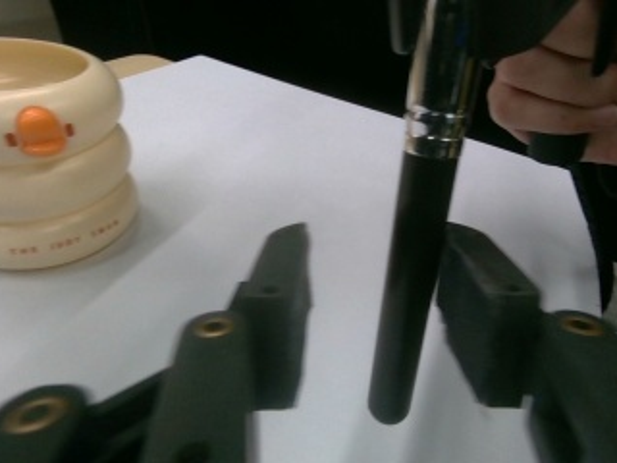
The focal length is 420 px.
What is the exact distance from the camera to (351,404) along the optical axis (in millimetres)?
197

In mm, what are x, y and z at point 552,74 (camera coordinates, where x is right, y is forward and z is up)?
(89, 146, 57)

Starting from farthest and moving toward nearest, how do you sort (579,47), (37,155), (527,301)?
(37,155), (579,47), (527,301)

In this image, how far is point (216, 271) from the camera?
0.840 ft

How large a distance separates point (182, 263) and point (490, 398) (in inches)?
8.40

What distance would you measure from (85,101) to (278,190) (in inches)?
6.05

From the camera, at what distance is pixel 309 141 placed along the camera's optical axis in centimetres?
40.6

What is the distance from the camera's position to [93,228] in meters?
0.239

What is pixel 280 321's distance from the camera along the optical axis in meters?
0.076

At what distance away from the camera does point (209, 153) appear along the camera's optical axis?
1.200 feet

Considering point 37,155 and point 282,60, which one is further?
point 282,60

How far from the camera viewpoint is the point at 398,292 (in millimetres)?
89

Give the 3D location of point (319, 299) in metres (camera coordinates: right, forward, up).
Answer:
(0.007, 0.246, -0.040)

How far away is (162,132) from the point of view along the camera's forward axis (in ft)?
1.269

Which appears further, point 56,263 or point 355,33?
point 355,33

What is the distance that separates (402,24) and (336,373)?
0.169 m

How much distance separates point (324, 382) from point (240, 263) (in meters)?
0.095
